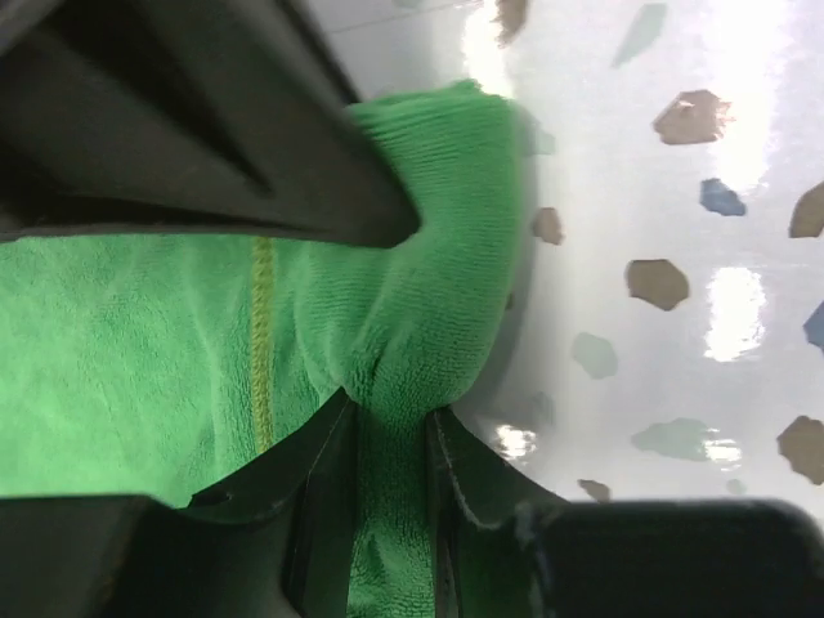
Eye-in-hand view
The green towel at pixel [159, 350] left of the gripper? (yes/no) yes
What advance is still needed to bring the fingertips level with the green towel at pixel [159, 350]? 1.2 inches
